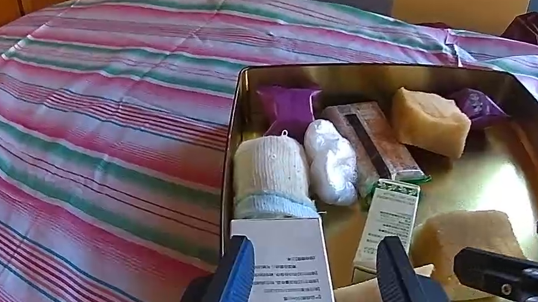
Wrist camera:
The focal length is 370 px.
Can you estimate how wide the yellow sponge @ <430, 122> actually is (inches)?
2.6
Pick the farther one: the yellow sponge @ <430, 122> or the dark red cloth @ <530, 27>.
dark red cloth
